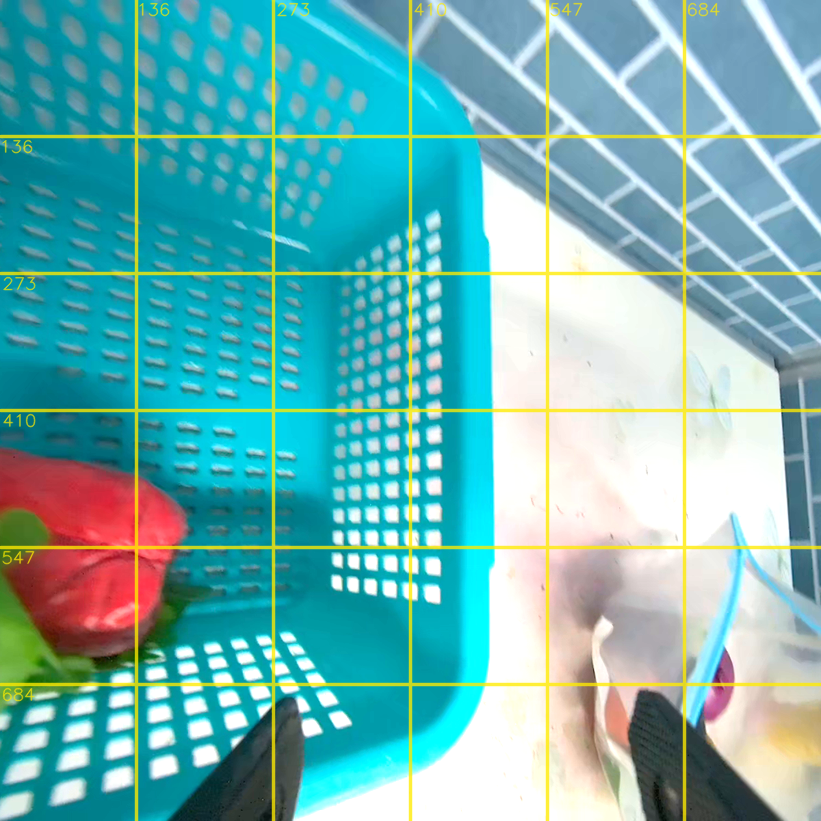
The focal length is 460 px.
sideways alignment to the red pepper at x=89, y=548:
left: 125 millimetres
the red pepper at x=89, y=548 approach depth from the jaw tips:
65 millimetres
